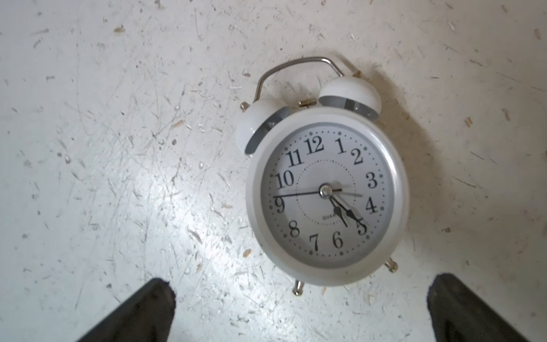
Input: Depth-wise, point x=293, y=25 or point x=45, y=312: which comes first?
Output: That's point x=293, y=25.
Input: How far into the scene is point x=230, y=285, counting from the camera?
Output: That's 7.4in.
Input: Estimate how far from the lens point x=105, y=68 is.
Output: About 7.5in from the camera.
